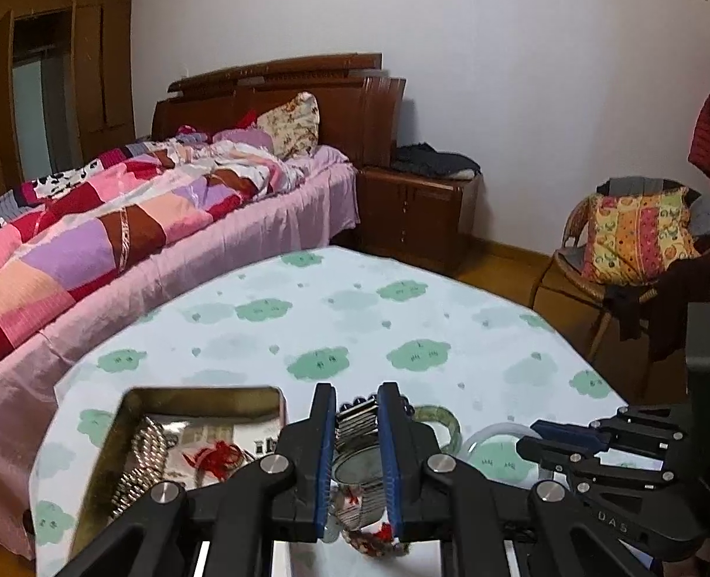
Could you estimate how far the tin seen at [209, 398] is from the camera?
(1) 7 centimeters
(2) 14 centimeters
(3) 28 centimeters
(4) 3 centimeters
3

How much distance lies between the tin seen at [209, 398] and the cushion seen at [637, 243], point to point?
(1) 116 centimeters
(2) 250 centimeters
1

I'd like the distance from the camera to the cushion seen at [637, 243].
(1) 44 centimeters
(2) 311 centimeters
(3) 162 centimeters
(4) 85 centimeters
4

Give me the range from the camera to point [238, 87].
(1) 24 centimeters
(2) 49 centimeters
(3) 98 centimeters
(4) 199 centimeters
4

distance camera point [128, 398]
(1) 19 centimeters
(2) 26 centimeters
2

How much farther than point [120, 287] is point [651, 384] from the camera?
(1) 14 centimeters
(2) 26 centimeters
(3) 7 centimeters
1

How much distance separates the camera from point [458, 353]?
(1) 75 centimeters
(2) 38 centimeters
2

